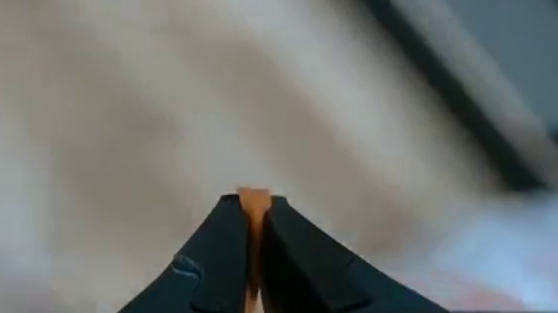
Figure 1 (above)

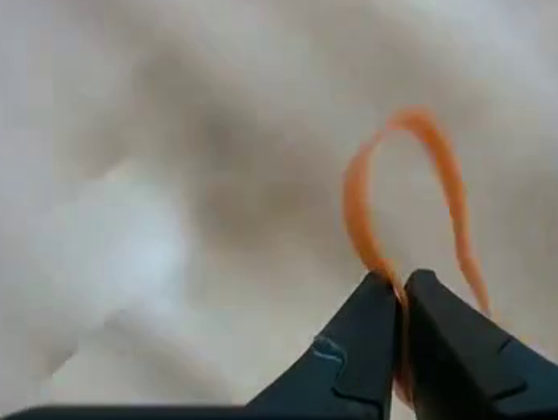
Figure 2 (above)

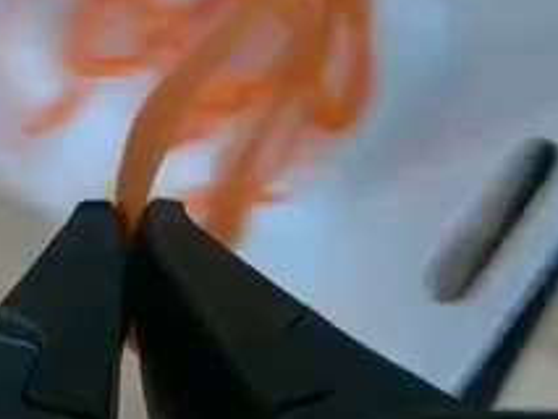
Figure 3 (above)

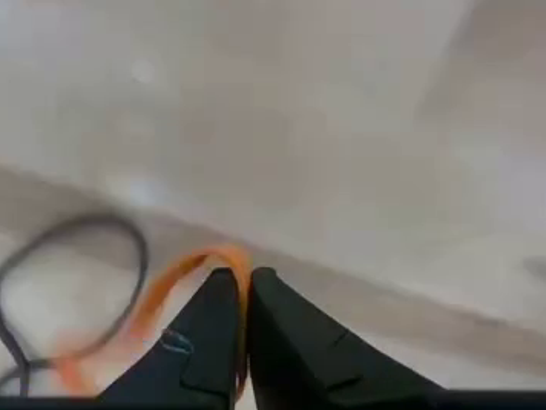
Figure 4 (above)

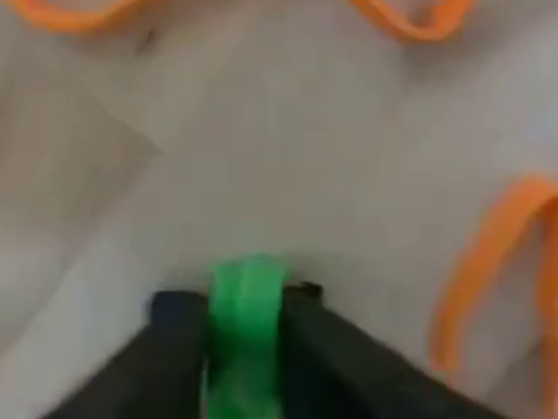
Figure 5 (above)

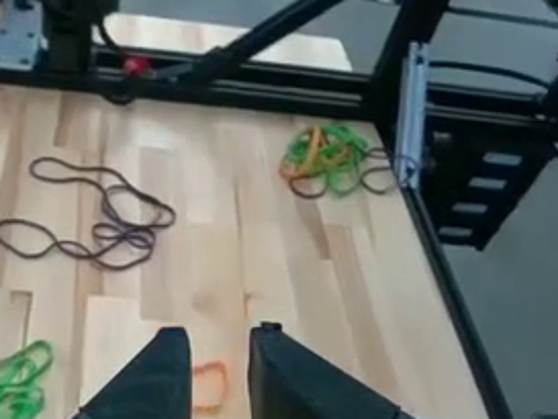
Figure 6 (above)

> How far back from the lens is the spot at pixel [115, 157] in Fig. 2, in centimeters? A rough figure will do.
The camera is separated from the spot at pixel [115, 157] in Fig. 2 by 24 cm.
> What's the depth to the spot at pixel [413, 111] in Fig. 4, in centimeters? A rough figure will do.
The distance between the camera and the spot at pixel [413, 111] in Fig. 4 comes out to 13 cm.
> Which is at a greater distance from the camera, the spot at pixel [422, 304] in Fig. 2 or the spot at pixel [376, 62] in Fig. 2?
Of the spot at pixel [422, 304] in Fig. 2 and the spot at pixel [376, 62] in Fig. 2, the more remote from the camera is the spot at pixel [376, 62] in Fig. 2.
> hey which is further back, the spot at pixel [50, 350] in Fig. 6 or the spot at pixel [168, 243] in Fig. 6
Measured from the camera, the farther of the spot at pixel [50, 350] in Fig. 6 and the spot at pixel [168, 243] in Fig. 6 is the spot at pixel [168, 243] in Fig. 6.
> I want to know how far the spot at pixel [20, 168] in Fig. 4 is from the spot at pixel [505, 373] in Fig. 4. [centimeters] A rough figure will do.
The estimated distance from the spot at pixel [505, 373] in Fig. 4 to the spot at pixel [20, 168] in Fig. 4 is 16 cm.
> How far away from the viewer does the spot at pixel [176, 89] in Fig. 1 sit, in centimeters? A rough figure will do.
The estimated depth of the spot at pixel [176, 89] in Fig. 1 from the camera is 25 cm.
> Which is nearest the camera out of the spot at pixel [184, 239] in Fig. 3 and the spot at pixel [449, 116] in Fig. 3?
Of the two, the spot at pixel [184, 239] in Fig. 3 and the spot at pixel [449, 116] in Fig. 3, the one nearest the camera is the spot at pixel [184, 239] in Fig. 3.
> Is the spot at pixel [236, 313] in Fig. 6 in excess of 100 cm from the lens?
No.
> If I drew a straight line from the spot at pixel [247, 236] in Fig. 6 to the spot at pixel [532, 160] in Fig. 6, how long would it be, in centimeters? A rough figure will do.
The spot at pixel [247, 236] in Fig. 6 and the spot at pixel [532, 160] in Fig. 6 are 43 cm apart.
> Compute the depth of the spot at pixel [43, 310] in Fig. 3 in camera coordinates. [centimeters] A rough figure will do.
Judging by eye, the spot at pixel [43, 310] in Fig. 3 is 7 cm from the camera.
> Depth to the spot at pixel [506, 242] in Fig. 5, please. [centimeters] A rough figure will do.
The spot at pixel [506, 242] in Fig. 5 appears at a camera distance of 10 cm.
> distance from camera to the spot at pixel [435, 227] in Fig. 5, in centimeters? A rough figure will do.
Along the camera's viewing axis, the spot at pixel [435, 227] in Fig. 5 is 10 cm out.
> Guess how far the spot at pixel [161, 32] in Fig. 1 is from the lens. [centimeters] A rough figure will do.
The camera sees the spot at pixel [161, 32] in Fig. 1 at a depth of 25 cm.
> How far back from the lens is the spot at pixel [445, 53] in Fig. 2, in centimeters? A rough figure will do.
The spot at pixel [445, 53] in Fig. 2 sits 24 cm from the camera.
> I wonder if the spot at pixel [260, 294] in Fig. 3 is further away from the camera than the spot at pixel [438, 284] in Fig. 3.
No.
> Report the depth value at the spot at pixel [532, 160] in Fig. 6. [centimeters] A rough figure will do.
Looking through the camera, the spot at pixel [532, 160] in Fig. 6 is about 88 cm away.
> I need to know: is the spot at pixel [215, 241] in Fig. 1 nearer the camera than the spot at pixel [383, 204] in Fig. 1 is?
Yes.
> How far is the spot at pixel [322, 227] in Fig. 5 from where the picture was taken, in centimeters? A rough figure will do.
The camera sees the spot at pixel [322, 227] in Fig. 5 at a depth of 10 cm.
